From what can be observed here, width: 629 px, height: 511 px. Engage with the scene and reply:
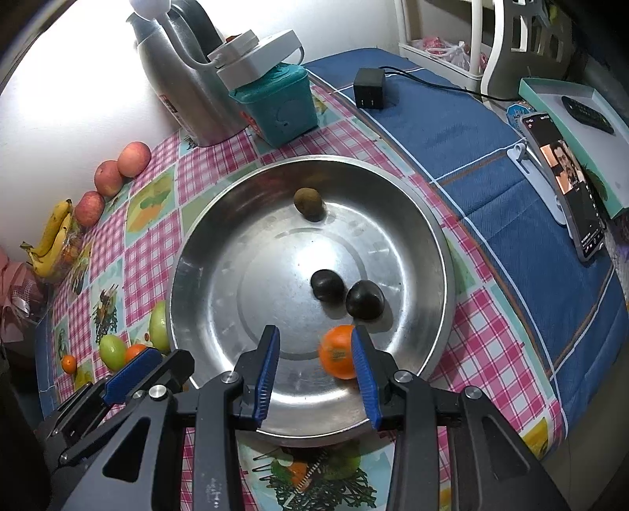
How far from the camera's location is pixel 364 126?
250mm

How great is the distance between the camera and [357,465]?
12.9 cm

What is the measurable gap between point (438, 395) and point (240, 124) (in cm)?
37.9

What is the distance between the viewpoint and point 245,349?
0.628 feet

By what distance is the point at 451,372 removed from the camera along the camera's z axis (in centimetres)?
14.3

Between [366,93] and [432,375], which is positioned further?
[366,93]

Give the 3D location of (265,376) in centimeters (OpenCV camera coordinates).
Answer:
(-1.8, 4.0, 8.3)

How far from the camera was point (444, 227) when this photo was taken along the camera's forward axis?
186 mm

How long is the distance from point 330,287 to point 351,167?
0.10 meters

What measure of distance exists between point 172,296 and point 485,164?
1.132 ft

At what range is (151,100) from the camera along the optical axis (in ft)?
0.98

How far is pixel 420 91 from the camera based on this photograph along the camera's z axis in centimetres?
25.7

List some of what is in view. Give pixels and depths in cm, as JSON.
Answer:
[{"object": "brownish kiwi-like fruit", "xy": [309, 203], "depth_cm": 20.5}, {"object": "orange", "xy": [339, 352], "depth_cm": 14.2}, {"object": "dark plum", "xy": [327, 285], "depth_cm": 17.6}]

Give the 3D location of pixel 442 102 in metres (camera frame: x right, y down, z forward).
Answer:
(0.181, -0.237, 0.241)

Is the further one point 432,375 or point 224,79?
point 224,79

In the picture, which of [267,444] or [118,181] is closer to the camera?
[267,444]

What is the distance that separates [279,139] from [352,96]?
137 millimetres

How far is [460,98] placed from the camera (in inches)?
9.42
